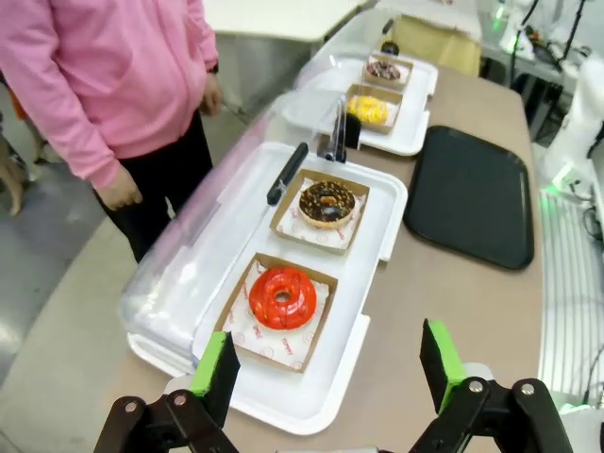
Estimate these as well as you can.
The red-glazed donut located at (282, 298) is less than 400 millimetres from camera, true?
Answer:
No.
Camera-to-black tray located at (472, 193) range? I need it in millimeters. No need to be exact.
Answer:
623 millimetres.
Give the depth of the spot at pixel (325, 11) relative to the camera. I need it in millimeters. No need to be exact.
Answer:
1037 millimetres.
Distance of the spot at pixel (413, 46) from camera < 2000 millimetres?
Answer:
Yes.
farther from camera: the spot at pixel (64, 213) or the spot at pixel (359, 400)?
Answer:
The spot at pixel (64, 213).
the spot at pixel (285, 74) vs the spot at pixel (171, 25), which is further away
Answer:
The spot at pixel (285, 74).
